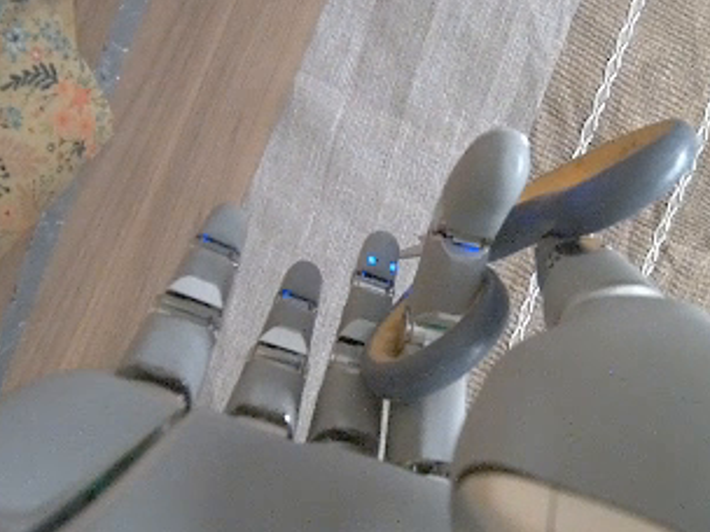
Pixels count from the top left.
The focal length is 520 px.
Input: Please tell me the depth of pixel 258,313 as seen from the camera.
A: 1072 mm B: 537 mm C: 759 mm D: 380 mm
Output: B
Input: Please tell me the depth of pixel 5,113 as seen from the camera.
A: 488 mm B: 141 mm C: 323 mm D: 214 mm
Output: D
Input: Please tell me the depth of pixel 288,138 as seen from the camera.
A: 224 mm B: 542 mm C: 144 mm D: 349 mm
Output: B
Input: Please tell me the depth of pixel 110,57 as seen from the camera.
A: 280 mm B: 186 mm
Output: A
Input: Please tell me the depth of pixel 692,255 as seen from the camera.
A: 499 mm B: 318 mm C: 784 mm
Output: A
Input: Please tell me the depth of pixel 342,106 as seen from the camera.
A: 273 mm B: 539 mm C: 194 mm D: 384 mm
Output: B
Input: What is the Euclidean distance between pixel 110,57 and pixel 5,113?
A: 126 mm B: 78 mm
Output: B
Input: Depth estimate for pixel 57,288, please.
A: 550 mm B: 308 mm
Output: B
